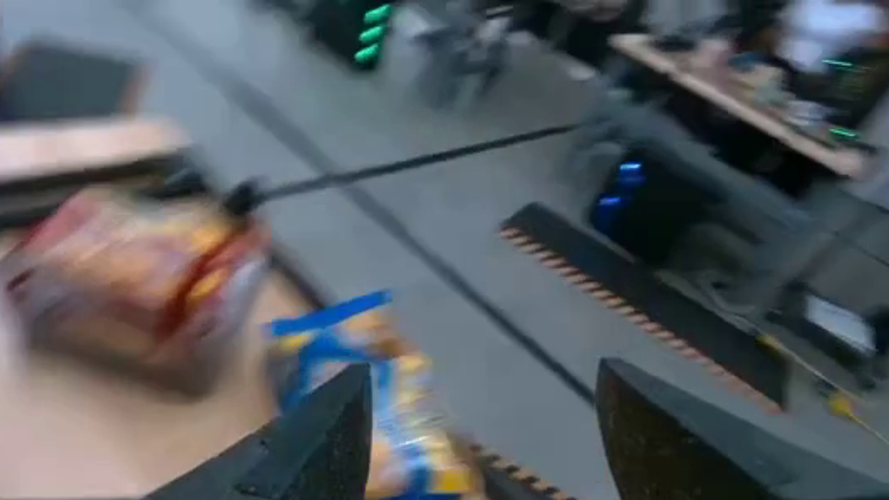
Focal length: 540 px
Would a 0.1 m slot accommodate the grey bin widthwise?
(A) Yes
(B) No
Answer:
B
